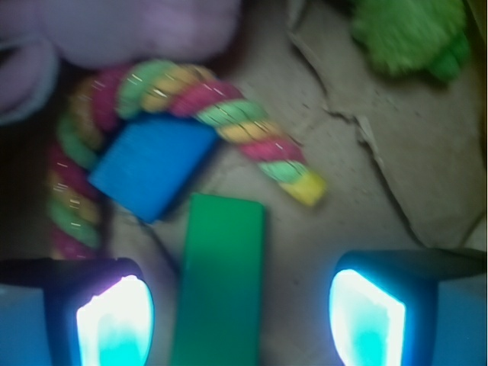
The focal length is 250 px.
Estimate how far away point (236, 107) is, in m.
0.094
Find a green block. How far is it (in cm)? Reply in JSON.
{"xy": [219, 305], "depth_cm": 9.8}
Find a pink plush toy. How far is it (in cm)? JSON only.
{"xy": [95, 34], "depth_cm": 7.6}
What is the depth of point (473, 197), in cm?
12.2
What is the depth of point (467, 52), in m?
0.101
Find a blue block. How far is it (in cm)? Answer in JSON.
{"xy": [155, 155], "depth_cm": 10.1}
